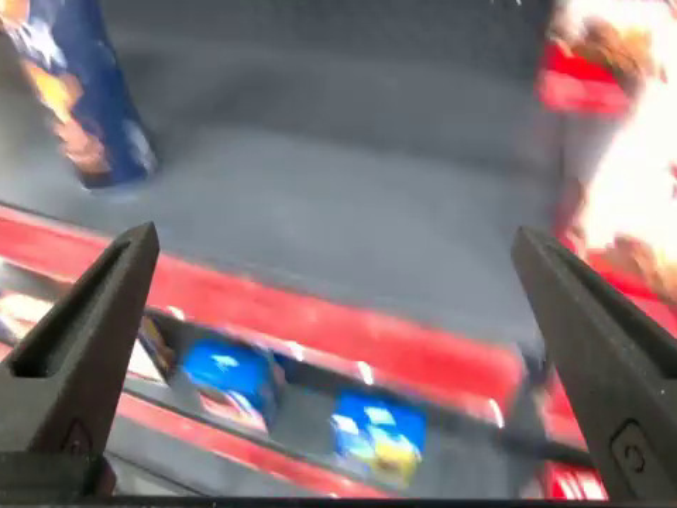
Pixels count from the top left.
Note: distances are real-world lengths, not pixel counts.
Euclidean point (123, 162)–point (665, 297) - 350 mm
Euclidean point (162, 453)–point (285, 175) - 598 mm
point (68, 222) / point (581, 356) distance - 350 mm
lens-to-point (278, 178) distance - 358 mm
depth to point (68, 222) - 333 mm
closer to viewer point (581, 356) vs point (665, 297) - Point (581, 356)
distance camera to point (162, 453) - 737 mm
